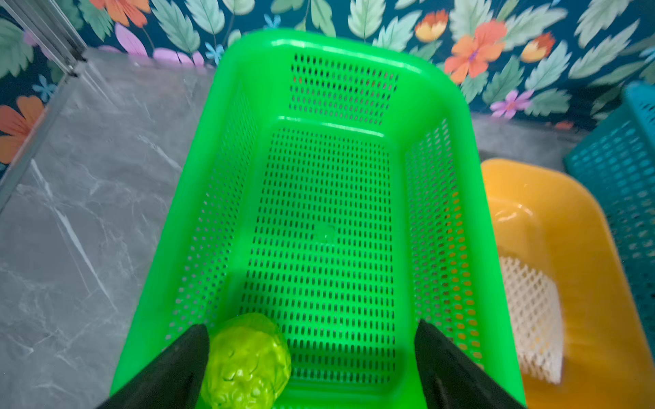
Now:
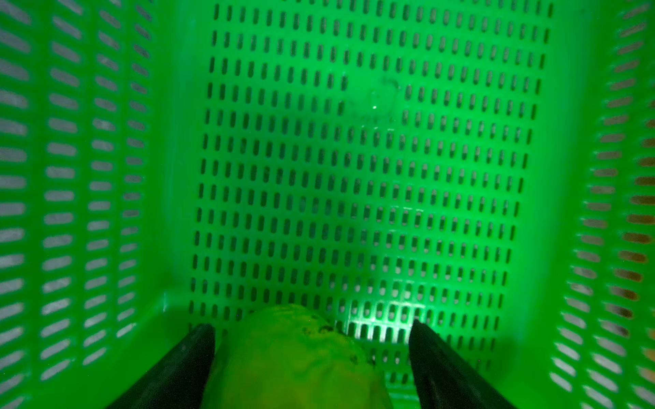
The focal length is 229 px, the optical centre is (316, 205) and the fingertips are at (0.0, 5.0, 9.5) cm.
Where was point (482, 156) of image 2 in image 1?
[372, 255]
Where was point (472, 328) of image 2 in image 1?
[381, 343]
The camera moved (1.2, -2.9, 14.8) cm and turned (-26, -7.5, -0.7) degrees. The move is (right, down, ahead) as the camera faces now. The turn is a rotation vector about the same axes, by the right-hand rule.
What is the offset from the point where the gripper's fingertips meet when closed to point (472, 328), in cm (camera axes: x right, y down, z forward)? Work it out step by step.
Same point in image 1: (381, 343)
Lens distortion: small, but non-square pixels can throw off triangulation
Estimated depth ~ 12.5 cm
Right of the camera ~ 8.6 cm
Down from the camera ~ 6.3 cm
Offset = (right, down, depth) - fingertips = (8.6, 6.3, 12.5) - (0.0, 5.0, 9.5) = (8.6, 1.3, 3.0) cm
Is that point where the fingertips would close? no
